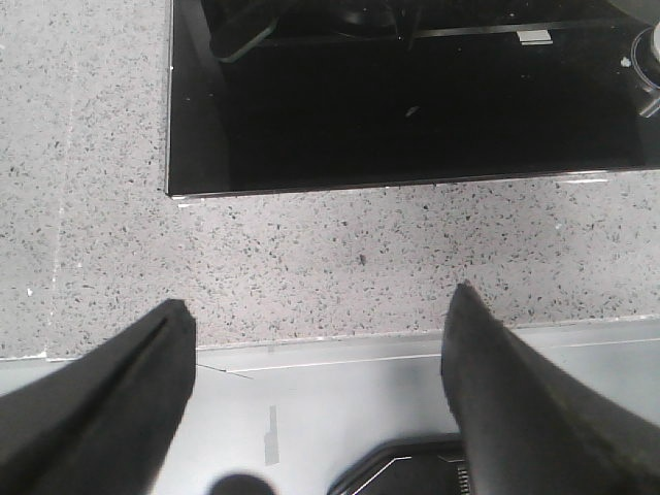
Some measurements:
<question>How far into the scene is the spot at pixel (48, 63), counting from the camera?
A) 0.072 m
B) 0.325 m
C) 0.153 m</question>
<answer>B</answer>
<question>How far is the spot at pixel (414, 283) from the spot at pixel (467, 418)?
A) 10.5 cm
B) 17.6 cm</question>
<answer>B</answer>
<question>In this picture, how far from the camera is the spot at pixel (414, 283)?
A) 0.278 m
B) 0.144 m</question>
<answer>A</answer>
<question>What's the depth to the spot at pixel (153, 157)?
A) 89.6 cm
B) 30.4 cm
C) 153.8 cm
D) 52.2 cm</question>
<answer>B</answer>
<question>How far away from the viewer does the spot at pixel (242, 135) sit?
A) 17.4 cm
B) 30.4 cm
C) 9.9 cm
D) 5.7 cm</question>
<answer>B</answer>
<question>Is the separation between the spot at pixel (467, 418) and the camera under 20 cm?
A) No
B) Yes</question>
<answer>B</answer>
